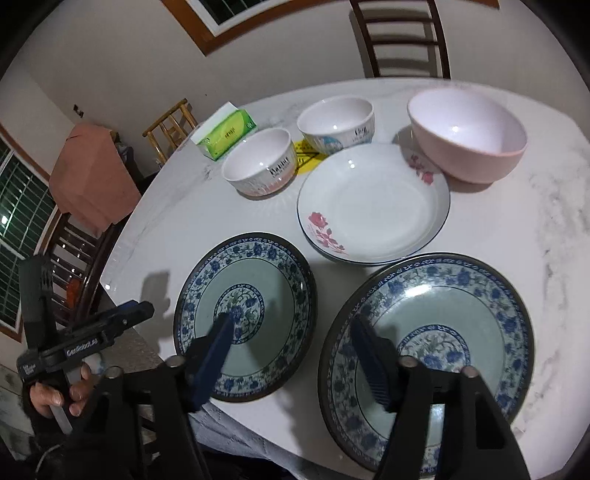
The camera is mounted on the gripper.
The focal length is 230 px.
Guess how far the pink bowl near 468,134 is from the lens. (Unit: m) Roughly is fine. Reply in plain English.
The distance from the camera to the pink bowl near 468,134 is 0.22 m.
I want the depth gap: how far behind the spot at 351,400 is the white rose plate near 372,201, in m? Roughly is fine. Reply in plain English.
The distance from the camera to the white rose plate near 372,201 exceeds that to the spot at 351,400 by 0.10 m.
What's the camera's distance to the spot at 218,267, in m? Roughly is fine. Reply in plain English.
The camera depth at the spot at 218,267 is 0.29 m.
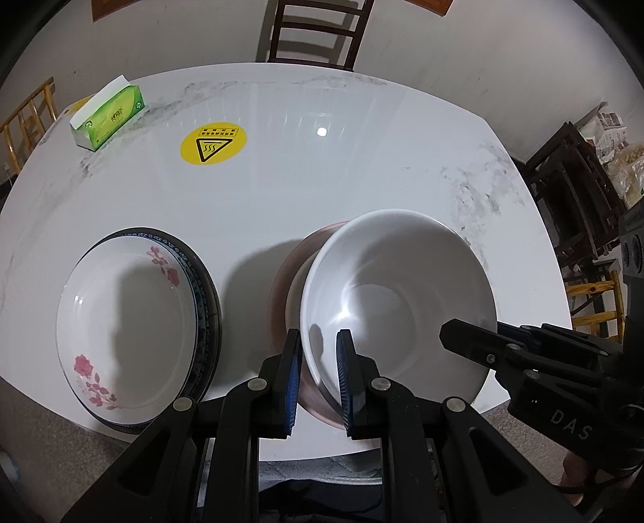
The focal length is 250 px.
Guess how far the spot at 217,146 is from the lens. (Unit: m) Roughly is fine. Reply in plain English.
The distance from the camera to the spot at 217,146 is 0.29 m.
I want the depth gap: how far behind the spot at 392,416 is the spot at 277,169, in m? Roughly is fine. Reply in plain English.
The distance from the camera to the spot at 277,169 exceeds that to the spot at 392,416 by 0.23 m.
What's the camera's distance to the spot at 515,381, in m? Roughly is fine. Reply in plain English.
The camera depth at the spot at 515,381 is 0.07 m.
